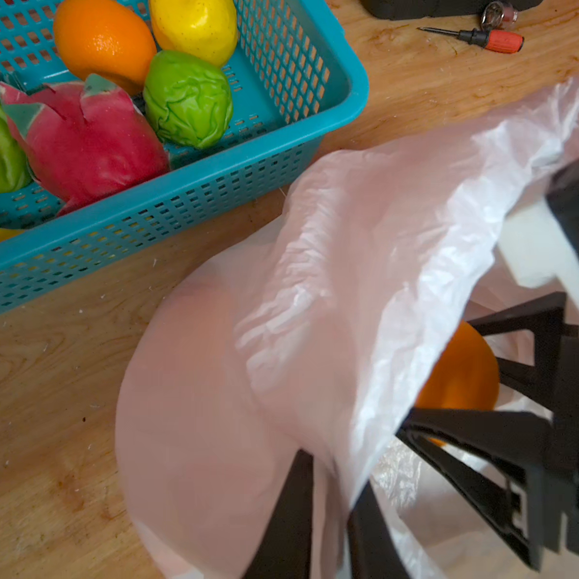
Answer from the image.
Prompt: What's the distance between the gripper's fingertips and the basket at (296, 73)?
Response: 278mm

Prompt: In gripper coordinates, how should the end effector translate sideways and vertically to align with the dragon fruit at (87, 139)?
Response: 148mm left, then 69mm up

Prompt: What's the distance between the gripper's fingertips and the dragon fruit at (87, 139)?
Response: 229mm

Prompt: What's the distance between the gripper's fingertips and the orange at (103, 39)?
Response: 332mm

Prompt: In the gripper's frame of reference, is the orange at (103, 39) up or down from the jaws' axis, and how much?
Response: 131mm up

